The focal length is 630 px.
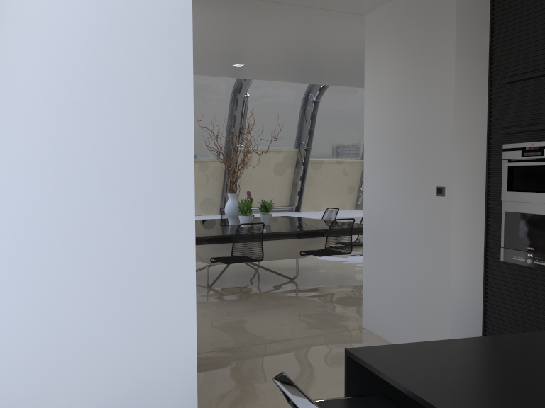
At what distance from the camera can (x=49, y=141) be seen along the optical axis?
2.28 meters

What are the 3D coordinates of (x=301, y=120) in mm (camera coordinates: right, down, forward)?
(529, -1538, 11708)

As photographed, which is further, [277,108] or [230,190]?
[277,108]

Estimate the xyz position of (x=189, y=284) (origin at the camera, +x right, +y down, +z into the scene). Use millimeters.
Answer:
(-326, 315, 2444)

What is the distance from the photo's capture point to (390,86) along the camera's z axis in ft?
17.7

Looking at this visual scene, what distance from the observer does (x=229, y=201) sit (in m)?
8.59

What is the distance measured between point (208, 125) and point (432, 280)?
22.3 ft

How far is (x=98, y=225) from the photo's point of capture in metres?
2.34

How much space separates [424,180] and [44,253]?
10.8 ft

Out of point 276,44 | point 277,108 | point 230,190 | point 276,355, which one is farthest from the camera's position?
point 277,108

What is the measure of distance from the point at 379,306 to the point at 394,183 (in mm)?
1134

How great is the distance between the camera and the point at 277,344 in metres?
5.35

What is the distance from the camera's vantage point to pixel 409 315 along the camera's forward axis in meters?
5.10

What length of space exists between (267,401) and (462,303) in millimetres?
1611

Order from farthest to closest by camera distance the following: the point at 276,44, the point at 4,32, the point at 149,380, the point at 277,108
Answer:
the point at 277,108, the point at 276,44, the point at 149,380, the point at 4,32

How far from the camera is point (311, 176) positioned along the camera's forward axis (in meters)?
12.2

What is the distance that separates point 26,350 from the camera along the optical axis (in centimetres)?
229

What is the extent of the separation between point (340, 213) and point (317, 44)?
567cm

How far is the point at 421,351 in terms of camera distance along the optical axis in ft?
6.94

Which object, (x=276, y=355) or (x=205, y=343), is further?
(x=205, y=343)

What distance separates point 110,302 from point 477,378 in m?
1.33

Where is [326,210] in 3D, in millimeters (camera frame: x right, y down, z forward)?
(878, 112, 10228)

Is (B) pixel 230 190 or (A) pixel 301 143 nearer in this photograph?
(B) pixel 230 190
